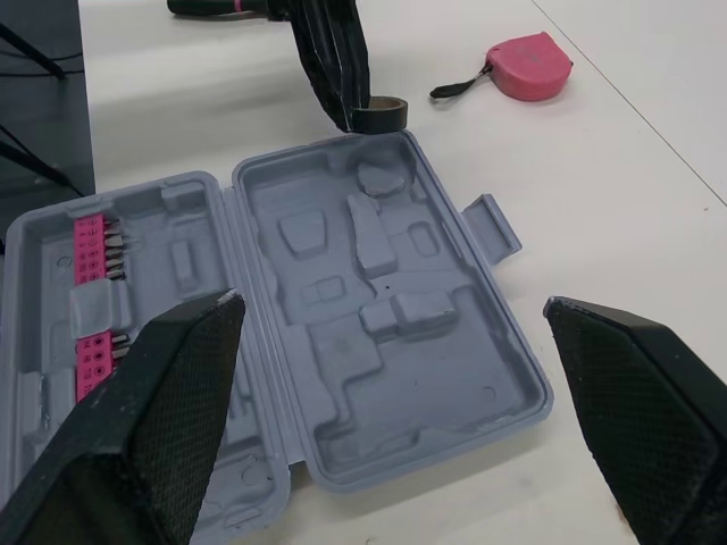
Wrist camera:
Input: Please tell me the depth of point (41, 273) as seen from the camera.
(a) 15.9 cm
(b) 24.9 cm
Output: b
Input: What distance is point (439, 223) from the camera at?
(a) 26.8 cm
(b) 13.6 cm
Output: a
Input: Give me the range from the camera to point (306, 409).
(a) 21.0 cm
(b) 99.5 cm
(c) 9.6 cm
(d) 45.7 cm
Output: a
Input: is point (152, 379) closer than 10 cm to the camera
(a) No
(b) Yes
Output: b
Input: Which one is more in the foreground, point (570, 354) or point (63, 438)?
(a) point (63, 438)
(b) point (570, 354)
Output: a
